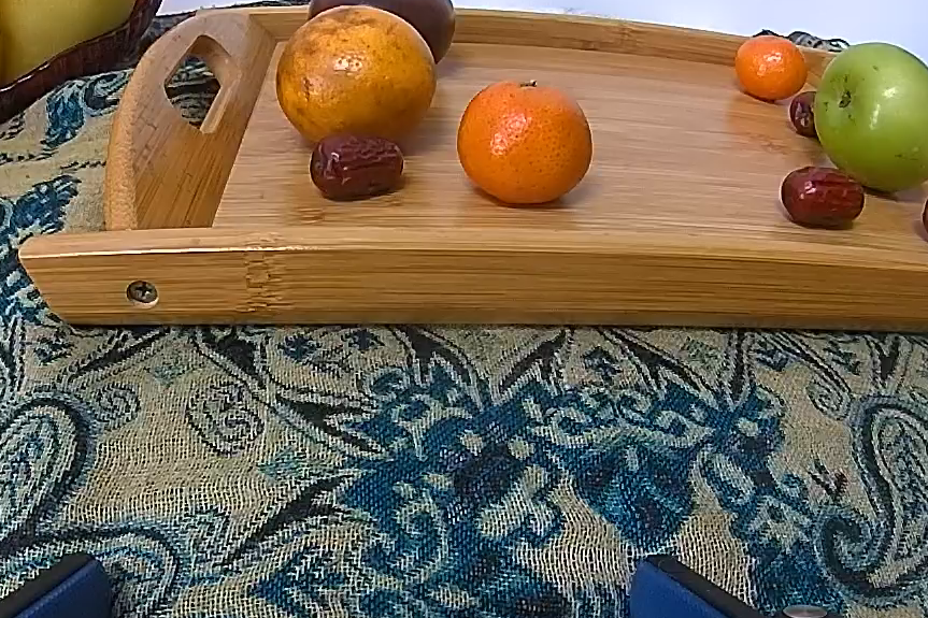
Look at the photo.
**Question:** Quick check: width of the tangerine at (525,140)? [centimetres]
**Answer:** About 4.1 cm across.

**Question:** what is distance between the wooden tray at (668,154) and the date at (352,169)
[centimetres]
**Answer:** About 13.1 cm apart.

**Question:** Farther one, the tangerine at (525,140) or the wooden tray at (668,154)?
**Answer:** Probably the wooden tray.

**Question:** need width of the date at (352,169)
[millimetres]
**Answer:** I'd estimate 21 mm.

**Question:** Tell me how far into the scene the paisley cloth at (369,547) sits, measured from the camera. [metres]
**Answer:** Maybe 0.156 m.

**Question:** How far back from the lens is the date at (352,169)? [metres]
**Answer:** Its depth is about 0.239 m.

